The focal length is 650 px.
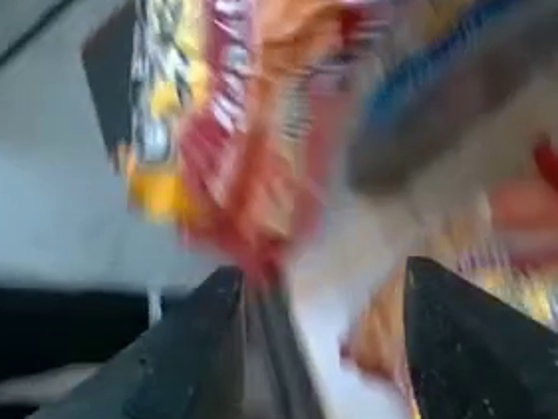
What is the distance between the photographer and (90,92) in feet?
6.179

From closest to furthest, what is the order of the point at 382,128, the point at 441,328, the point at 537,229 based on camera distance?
the point at 441,328, the point at 537,229, the point at 382,128

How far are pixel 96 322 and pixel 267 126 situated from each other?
95.8cm

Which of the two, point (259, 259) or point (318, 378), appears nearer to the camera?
point (259, 259)

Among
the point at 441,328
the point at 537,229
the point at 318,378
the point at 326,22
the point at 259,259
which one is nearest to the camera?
the point at 441,328

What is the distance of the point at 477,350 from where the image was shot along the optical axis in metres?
0.078

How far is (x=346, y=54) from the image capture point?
0.135m

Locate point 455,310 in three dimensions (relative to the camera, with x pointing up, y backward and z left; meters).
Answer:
(-0.013, -0.085, -0.023)

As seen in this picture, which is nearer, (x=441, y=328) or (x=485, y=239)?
(x=441, y=328)

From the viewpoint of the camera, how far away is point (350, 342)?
34.7 centimetres

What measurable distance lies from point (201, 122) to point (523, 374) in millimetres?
102

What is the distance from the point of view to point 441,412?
0.294ft

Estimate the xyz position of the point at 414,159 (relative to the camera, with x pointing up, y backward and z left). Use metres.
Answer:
(0.027, -0.351, -0.073)

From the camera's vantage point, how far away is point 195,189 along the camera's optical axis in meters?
0.153

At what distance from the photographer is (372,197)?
1.223 ft

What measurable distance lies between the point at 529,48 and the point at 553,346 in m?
0.270

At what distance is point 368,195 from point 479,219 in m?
0.089

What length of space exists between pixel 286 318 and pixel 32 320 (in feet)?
2.200

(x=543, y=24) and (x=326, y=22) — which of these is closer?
(x=326, y=22)

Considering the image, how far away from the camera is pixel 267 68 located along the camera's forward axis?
13.3 centimetres

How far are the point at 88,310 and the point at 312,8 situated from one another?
97.3 centimetres

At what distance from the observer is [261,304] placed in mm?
401

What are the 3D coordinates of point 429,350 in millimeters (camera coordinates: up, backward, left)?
(-20, -93, -21)
